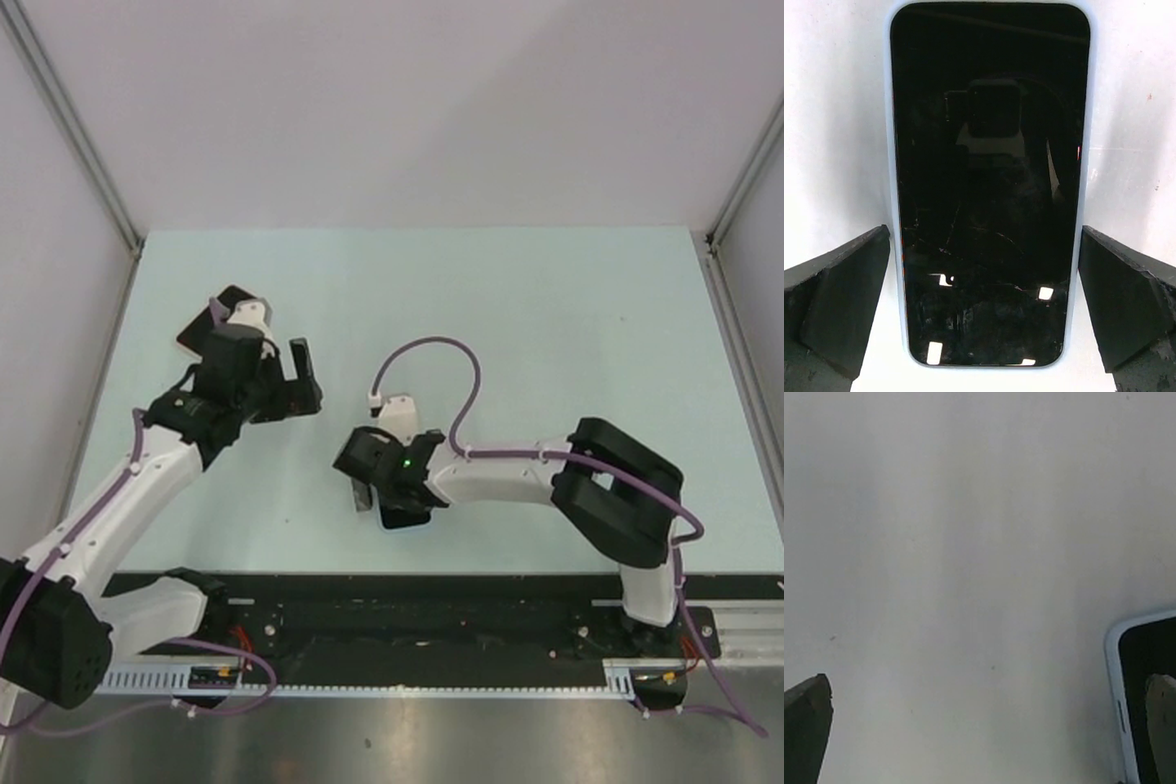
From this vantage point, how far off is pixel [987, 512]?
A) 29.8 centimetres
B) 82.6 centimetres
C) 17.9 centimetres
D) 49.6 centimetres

A

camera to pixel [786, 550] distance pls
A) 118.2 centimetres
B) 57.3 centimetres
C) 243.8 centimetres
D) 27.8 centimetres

D

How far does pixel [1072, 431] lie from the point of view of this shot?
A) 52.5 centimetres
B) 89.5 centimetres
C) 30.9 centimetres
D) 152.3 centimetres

C

